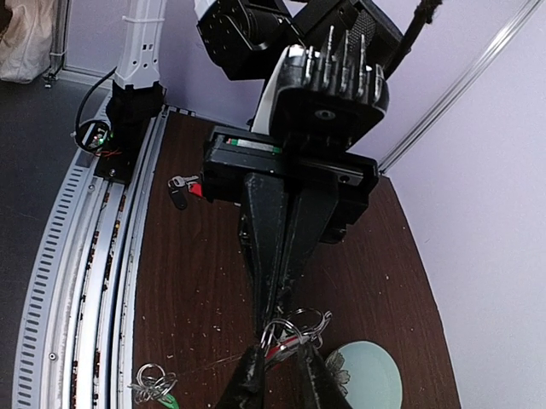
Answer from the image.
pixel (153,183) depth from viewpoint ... 48.7 centimeters
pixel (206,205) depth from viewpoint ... 51.4 centimeters
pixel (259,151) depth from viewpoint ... 14.9 centimeters
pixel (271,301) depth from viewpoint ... 12.7 centimeters
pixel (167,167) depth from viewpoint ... 52.0 centimeters
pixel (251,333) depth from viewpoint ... 41.1 centimeters
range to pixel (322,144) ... 11.9 centimeters
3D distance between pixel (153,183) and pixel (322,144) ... 43.8 centimeters
